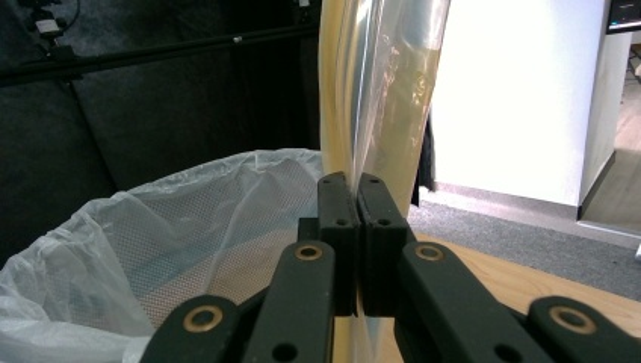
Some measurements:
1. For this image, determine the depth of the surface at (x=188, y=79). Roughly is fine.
The surface at (x=188, y=79) sits 114 cm from the camera.
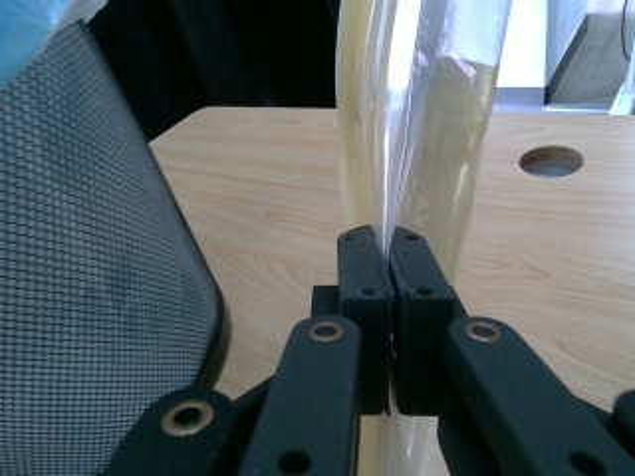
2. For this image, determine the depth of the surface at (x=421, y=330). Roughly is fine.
The surface at (x=421, y=330) sits 8 cm from the camera.
